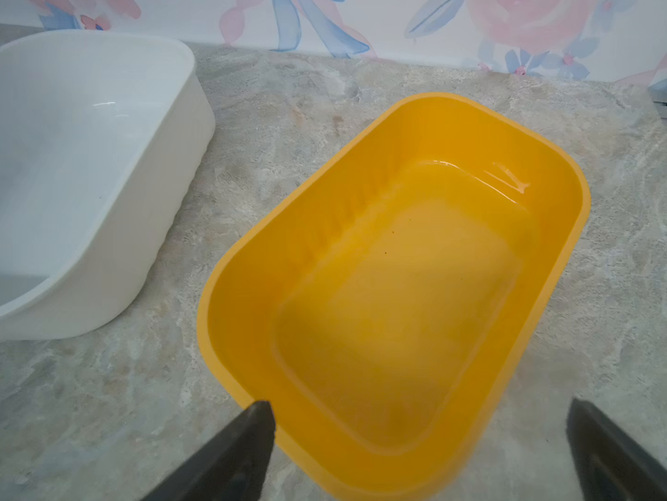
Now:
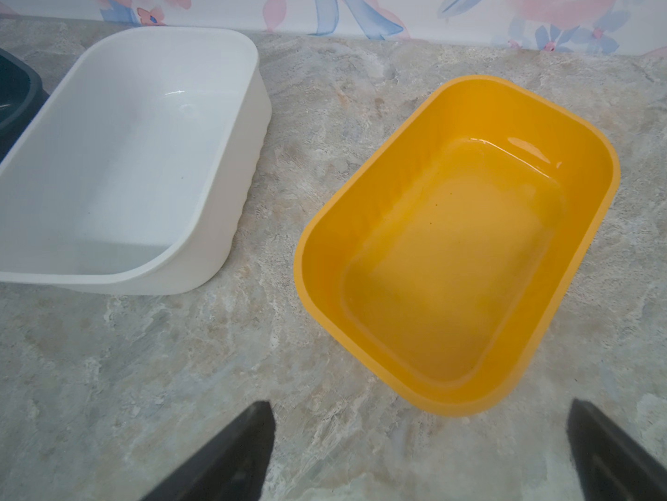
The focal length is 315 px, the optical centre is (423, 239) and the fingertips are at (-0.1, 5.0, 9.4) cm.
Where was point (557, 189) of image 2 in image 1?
[526, 215]
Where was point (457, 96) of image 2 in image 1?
[416, 113]
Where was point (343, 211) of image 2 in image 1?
[274, 239]
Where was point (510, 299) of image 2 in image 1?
[472, 341]
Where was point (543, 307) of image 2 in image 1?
[507, 348]
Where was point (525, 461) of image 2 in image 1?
out of view
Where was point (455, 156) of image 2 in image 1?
[416, 179]
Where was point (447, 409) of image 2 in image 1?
[379, 500]
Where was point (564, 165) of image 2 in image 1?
[532, 189]
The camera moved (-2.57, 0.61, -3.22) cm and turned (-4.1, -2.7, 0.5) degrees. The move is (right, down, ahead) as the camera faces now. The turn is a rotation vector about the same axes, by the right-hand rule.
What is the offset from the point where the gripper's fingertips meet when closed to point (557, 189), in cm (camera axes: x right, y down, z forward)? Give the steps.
Same point in image 1: (526, 215)
Lens distortion: small
Without the rotation = (526, 215) rotated by (4.1, 2.7, -0.5) degrees = (543, 191)
Disparity in x = 543 - 557 = -14 px
Pixels from centre = 543 - 423 = 120 px
Depth = (focal length * move right - pixels from centre * move ahead) / disparity = (315 * (-2.57) - 120 * (-3.22)) / (-14) = (-809.55 - (-386.4)) / (-14) = -423.15 / (-14) = 30.2 cm
Right of the camera ≈ 13.1 cm
Down from the camera ≈ -4.5 cm
From the fingertips = (right, down, depth) - fingertips = (13.1, -4.5, 30.2) - (-0.1, 5.0, 9.4) = (13.2, -9.5, 20.8) cm
Between the fingers? no
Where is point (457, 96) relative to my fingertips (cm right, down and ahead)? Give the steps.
Same point in image 1: (416, 113)
Lens distortion: small
Without the rotation = (416, 113) rotated by (4.1, 2.7, -0.5) degrees = (430, 86)
Disparity in x = 430 - 457 = -27 px
Pixels from centre = 430 - 423 = 7 px
Depth = (focal length * move right - pixels from centre * move ahead) / disparity = (315 * (-2.57) - 7 * (-3.22)) / (-27) = (-809.55 - (-22.54)) / (-27) = -787.01 / (-27) = 29.1 cm
Right of the camera ≈ 3.2 cm
Down from the camera ≈ -12.4 cm
From the fingertips = (right, down, depth) - fingertips = (3.2, -12.4, 29.1) - (-0.1, 5.0, 9.4) = (3.3, -17.4, 19.7) cm
Between the fingers? no
